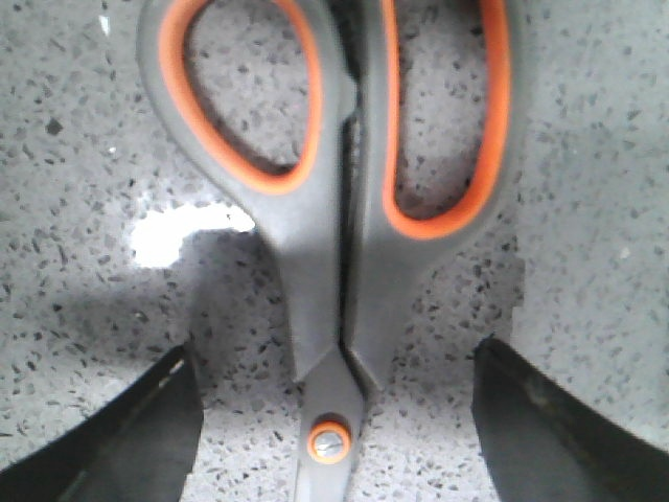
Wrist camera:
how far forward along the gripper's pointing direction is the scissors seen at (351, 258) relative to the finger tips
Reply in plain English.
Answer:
0.8 cm forward.
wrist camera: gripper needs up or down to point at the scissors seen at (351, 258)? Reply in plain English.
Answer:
Nudge it up.
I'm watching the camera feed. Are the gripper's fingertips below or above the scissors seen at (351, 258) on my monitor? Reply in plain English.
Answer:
In the camera image, the gripper's fingertips are below the scissors seen at (351, 258).
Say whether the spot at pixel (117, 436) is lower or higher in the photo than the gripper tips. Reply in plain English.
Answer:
In the photo, the spot at pixel (117, 436) appears lower than the gripper tips.
